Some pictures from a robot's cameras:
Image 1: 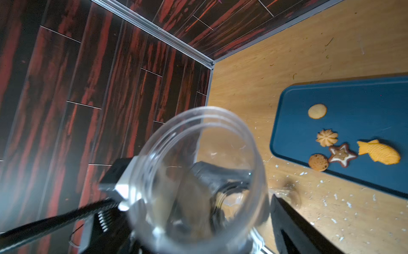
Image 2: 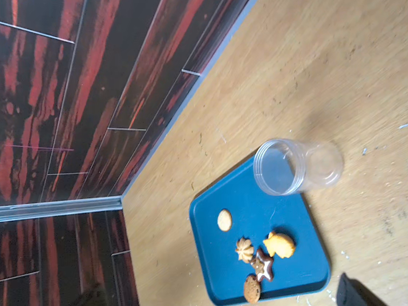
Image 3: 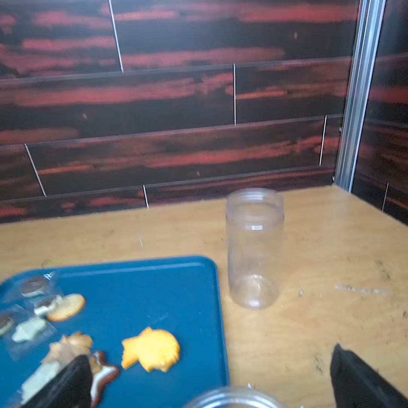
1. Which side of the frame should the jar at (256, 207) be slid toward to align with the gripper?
Left.
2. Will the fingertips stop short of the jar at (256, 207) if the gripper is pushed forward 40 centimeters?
No.
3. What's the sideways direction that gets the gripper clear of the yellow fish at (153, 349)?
Right.
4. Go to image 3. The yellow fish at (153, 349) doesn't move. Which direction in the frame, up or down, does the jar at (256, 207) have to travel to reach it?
Down.
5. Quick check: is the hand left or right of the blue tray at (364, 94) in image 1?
Left.
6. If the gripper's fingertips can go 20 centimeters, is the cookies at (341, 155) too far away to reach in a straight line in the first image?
Yes.
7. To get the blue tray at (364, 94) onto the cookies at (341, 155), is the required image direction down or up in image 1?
Down.
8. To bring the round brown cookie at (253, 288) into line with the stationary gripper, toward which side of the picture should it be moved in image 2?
Left.
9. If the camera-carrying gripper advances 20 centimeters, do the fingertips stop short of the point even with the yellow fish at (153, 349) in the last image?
No.
